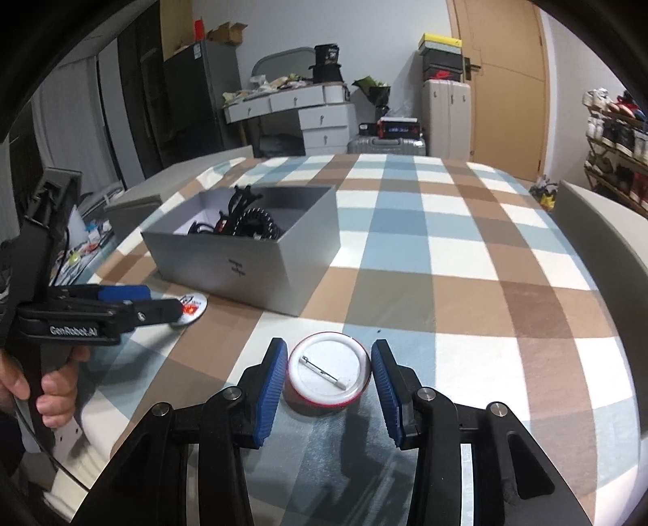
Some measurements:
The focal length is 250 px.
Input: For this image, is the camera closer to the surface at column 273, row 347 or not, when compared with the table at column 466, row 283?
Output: yes
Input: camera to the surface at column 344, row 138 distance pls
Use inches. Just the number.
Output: 59.9
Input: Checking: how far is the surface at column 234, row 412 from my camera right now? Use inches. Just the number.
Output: 2.7
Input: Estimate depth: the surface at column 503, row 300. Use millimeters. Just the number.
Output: 167
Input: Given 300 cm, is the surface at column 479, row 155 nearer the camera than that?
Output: yes
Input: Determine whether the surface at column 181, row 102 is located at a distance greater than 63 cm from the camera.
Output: yes
